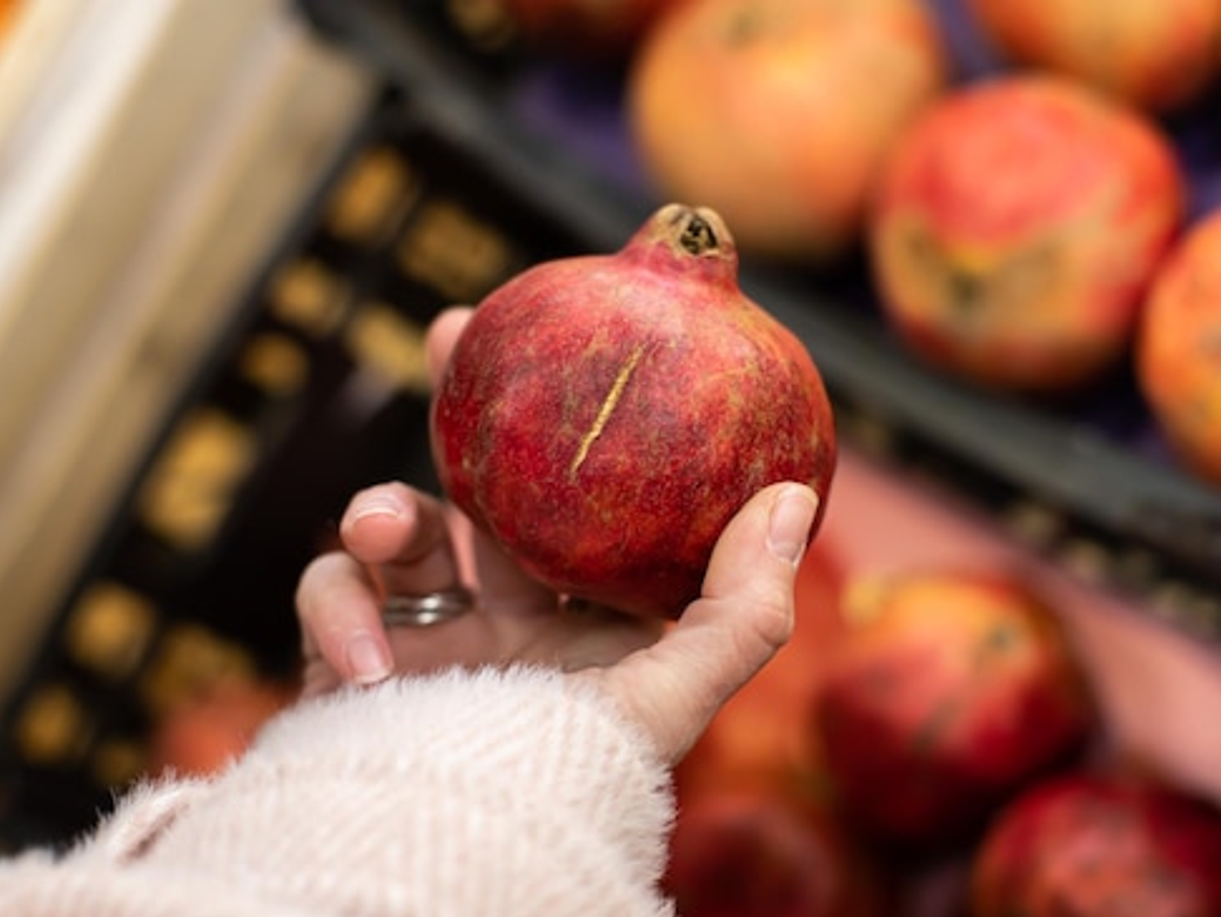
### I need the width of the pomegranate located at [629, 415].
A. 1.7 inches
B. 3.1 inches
B

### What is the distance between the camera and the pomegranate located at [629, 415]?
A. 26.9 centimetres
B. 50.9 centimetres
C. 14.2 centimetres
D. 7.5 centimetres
B

